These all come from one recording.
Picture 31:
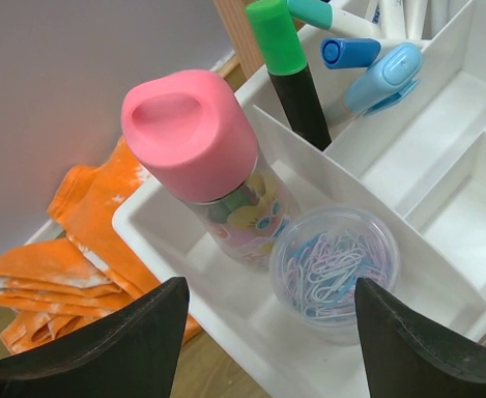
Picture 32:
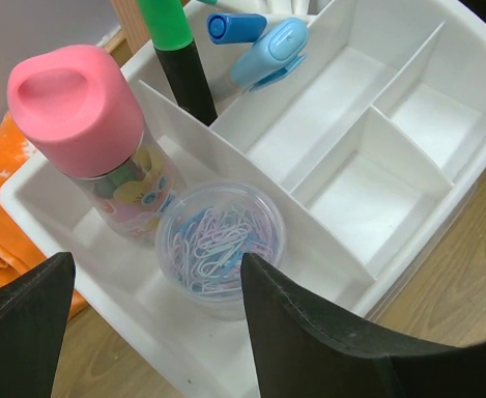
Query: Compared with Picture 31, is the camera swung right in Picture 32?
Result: Yes
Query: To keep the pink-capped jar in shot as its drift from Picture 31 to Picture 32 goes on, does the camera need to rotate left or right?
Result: Left
